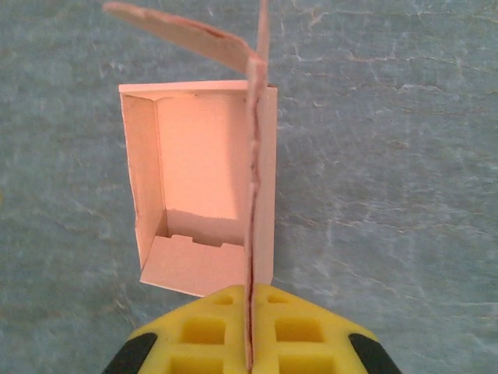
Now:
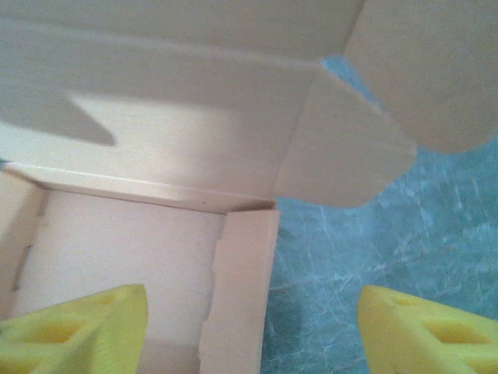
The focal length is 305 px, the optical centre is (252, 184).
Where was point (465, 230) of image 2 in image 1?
out of view
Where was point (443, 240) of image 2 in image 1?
out of view
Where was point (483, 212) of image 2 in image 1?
out of view
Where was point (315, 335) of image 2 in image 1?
out of view
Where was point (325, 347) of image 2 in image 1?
out of view
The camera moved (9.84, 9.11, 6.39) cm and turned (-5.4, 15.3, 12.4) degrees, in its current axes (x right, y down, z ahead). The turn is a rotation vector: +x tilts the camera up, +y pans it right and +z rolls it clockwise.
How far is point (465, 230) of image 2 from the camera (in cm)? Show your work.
Same point in image 1: out of view, so can't triangulate
Depth by eye ≈ 20.3 cm
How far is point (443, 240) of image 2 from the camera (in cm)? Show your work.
Same point in image 1: out of view, so can't triangulate
Depth by eye ≈ 20.0 cm
